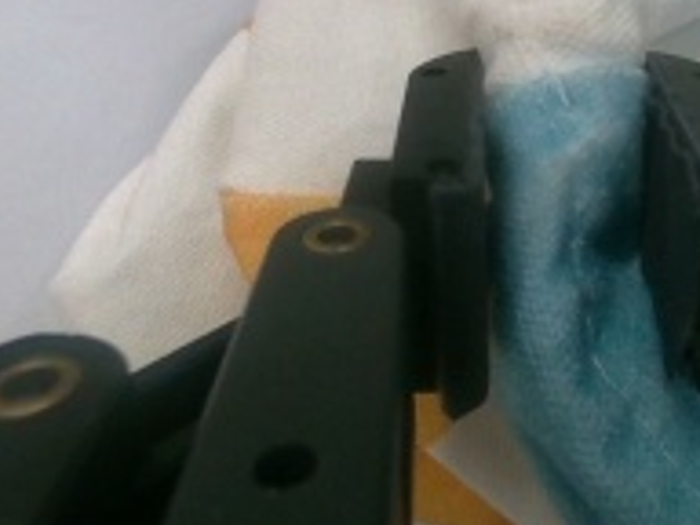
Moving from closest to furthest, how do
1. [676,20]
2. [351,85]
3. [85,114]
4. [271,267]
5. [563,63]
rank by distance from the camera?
1. [271,267]
2. [563,63]
3. [351,85]
4. [676,20]
5. [85,114]

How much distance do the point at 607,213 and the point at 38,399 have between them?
6.7cm

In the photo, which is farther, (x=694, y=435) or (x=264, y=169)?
(x=264, y=169)

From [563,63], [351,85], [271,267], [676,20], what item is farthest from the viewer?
[676,20]

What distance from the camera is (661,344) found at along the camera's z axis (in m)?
0.092

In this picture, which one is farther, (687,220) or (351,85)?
(351,85)

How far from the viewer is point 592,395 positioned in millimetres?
91

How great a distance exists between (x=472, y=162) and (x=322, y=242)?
0.72 inches

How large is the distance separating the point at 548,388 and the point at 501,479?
0.075 feet

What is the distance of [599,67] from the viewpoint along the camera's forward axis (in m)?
0.102

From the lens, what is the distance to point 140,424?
0.236 ft

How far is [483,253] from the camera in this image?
8.4cm

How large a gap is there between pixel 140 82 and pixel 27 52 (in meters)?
0.030

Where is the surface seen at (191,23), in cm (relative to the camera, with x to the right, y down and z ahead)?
(-3.9, -6.0, 20.3)

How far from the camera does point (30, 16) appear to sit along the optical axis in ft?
0.690

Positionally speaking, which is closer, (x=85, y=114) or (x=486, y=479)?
(x=486, y=479)

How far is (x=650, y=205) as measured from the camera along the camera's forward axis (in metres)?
0.097

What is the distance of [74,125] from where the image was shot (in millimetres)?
197

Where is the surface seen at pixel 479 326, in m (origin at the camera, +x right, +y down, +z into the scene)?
(0.015, 0.007, 0.088)

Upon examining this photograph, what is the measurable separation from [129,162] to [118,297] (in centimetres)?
4.2

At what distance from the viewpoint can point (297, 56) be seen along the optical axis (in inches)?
5.66

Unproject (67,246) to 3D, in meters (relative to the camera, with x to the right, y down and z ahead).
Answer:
(-0.060, -0.004, 0.186)

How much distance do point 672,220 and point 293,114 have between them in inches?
2.87
